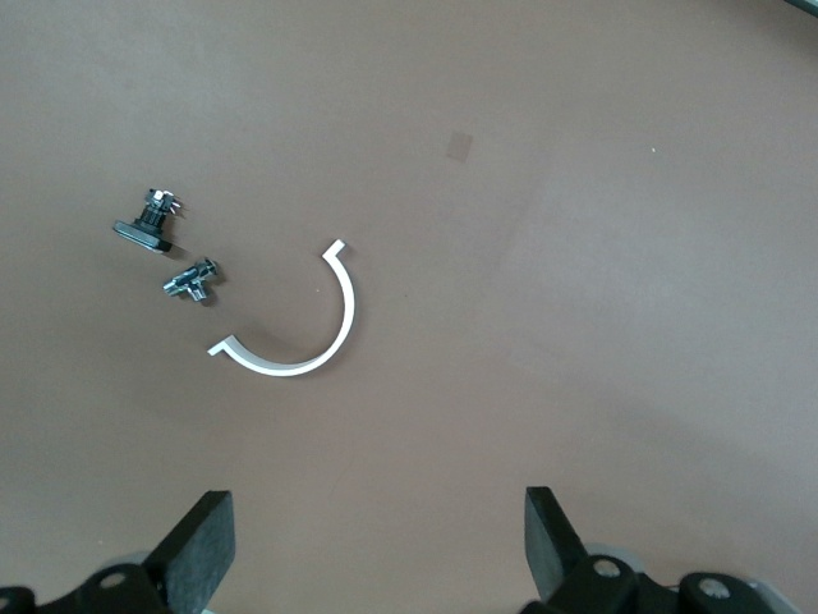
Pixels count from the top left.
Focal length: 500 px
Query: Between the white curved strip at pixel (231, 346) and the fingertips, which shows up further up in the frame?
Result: the white curved strip at pixel (231, 346)
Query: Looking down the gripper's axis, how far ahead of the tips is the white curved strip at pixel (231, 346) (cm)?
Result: 39.0 cm
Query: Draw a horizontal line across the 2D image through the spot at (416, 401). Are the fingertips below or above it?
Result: below
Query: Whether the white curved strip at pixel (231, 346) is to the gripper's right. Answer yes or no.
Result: no
